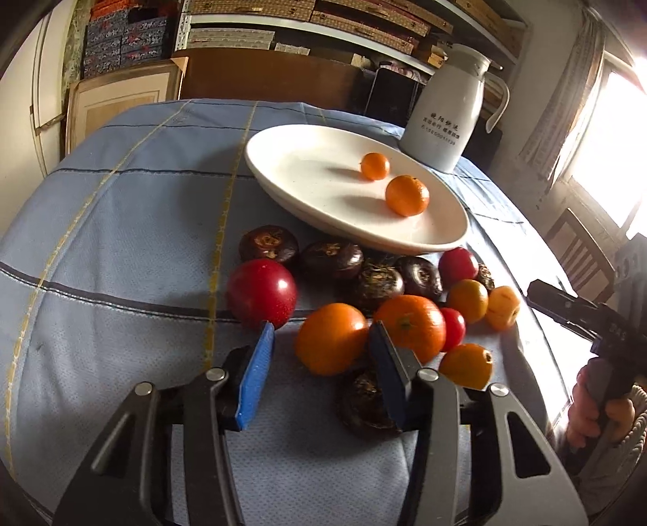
real distance the spot at pixel x=318, y=384 to the spot at pixel x=227, y=427:
7 centimetres.
estimated 3D distance, the spot at pixel x=363, y=94 to the spot at pixel x=122, y=361:
129 centimetres.
the spot at pixel x=352, y=164 to the spot at pixel x=131, y=329 dist:
31 centimetres.
camera range to the spot at pixel x=402, y=308:
13 centimetres.
depth to the spot at pixel x=131, y=329:
11 centimetres.
distant one of the spot at pixel x=352, y=164, the spot at pixel x=318, y=384:
The spot at pixel x=352, y=164.
